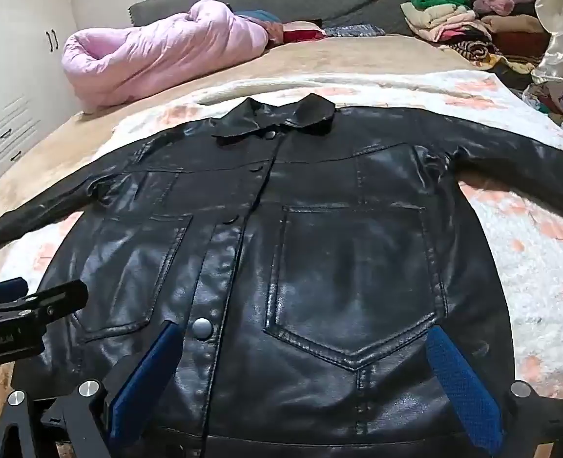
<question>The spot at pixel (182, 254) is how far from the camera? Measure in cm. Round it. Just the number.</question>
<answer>26</answer>
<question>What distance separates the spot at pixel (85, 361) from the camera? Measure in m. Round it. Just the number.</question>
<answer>0.20</answer>
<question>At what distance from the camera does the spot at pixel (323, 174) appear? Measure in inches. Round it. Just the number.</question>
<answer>13</answer>
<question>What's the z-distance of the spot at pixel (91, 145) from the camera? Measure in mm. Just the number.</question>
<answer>695</answer>
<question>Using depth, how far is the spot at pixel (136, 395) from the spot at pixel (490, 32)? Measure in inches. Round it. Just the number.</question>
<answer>78</answer>
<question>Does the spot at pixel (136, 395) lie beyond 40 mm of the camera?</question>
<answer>Yep.</answer>
